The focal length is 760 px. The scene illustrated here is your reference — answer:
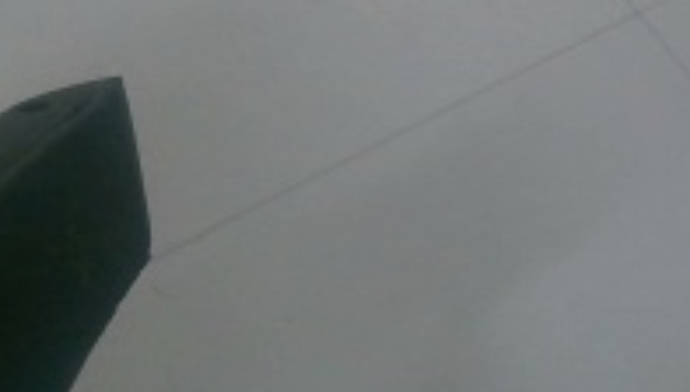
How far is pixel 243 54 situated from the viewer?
0.21m

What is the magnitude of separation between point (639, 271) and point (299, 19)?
0.12 meters

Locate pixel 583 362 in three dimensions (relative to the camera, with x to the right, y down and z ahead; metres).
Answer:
(0.059, 0.041, 0.184)

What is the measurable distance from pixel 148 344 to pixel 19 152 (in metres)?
0.12

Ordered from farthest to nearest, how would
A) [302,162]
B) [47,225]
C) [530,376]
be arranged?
[302,162] → [530,376] → [47,225]

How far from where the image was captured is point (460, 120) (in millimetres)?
209

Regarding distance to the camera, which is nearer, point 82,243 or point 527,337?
point 82,243

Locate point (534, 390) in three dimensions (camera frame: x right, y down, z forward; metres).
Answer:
(0.046, 0.047, 0.181)

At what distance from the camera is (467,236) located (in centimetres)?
19.6

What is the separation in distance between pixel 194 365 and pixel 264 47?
0.09 m

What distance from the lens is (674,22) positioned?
224 mm

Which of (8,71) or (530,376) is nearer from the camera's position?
(530,376)

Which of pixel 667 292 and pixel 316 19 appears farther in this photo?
pixel 316 19

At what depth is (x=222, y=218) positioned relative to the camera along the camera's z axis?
0.644 ft

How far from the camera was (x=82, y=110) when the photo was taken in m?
0.08

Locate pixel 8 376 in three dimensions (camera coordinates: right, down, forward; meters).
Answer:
(-0.030, 0.016, 0.073)

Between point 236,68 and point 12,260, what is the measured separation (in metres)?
0.15

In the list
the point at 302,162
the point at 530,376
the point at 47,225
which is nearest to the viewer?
the point at 47,225

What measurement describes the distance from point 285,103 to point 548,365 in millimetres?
97

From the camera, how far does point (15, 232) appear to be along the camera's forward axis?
7.4 cm

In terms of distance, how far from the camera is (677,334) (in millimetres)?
187

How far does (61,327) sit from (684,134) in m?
0.18

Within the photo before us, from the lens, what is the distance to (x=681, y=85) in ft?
0.71
